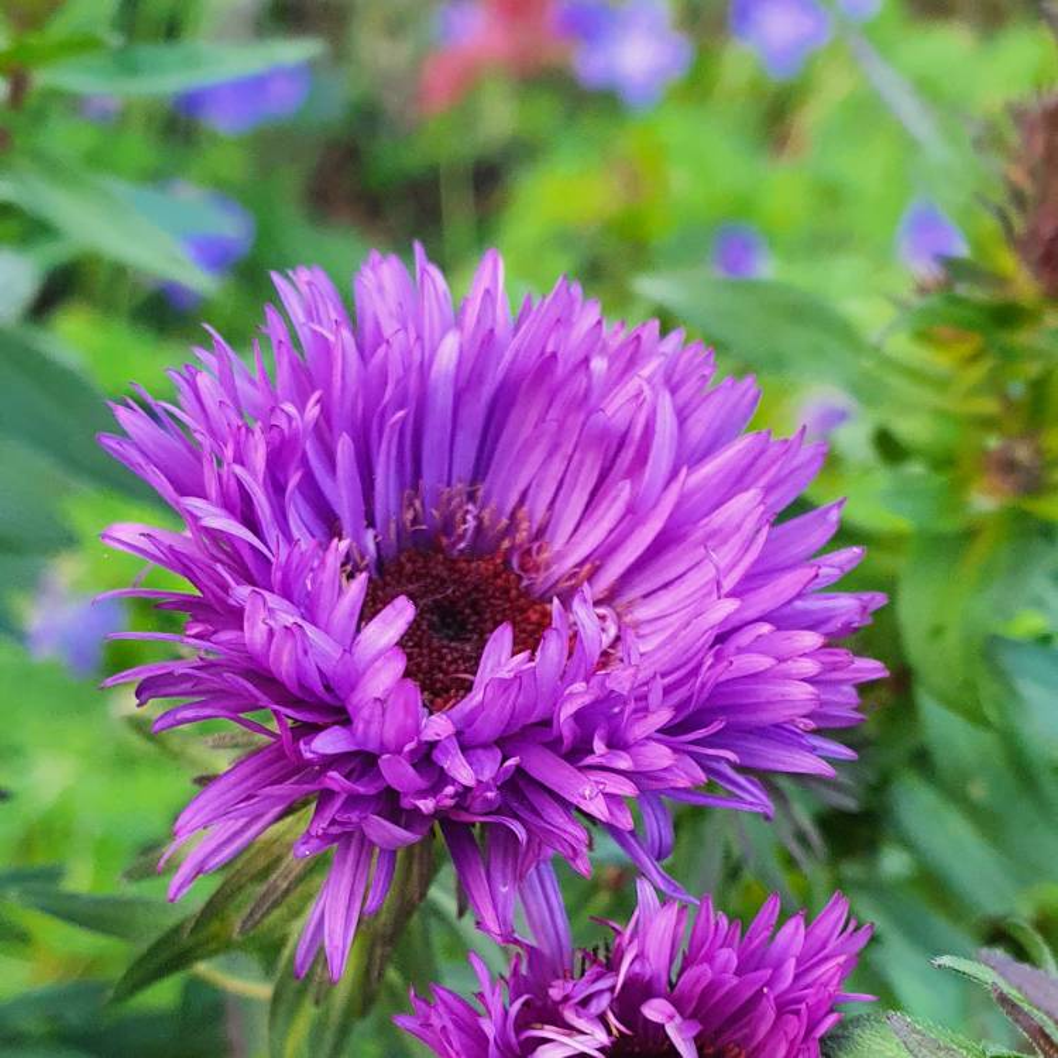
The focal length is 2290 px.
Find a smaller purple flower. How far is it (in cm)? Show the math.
Position in the image: (248, 99)
Opposite edges: (181, 113), (311, 85)
Apparent size = sqrt((311 - 181)^2 + (113 - 85)^2) = 133 px
Actual size ≈ 2.1 cm
Distance = focal length * actual size / apparent size = 2290 * 2.1 / 133 = 36.2 cm
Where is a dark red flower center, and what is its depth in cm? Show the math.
Position in the image: (454, 615)
Opposite edges: (364, 608), (550, 622)
Apparent size = sqrt((550 - 364)^2 + (622 - 608)^2) = 187 px
Actual size ≈ 1.3 cm
Distance = focal length * actual size / apparent size = 2290 * 1.3 / 187 = 15.9 cm
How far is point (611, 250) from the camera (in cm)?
37.9
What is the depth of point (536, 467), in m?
0.154
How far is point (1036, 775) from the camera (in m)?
0.184
